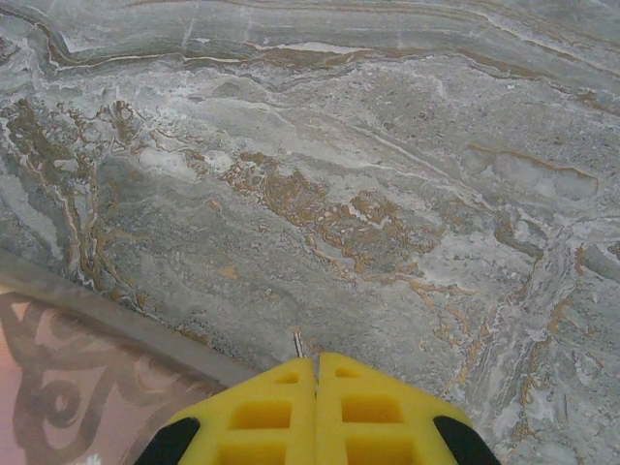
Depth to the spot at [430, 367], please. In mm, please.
177 mm
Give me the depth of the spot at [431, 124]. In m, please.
0.213 m
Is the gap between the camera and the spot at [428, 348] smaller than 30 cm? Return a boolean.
true
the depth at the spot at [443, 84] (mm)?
219 mm
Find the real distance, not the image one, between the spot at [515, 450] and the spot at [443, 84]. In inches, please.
7.5 in
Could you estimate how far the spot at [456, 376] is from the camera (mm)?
175 mm
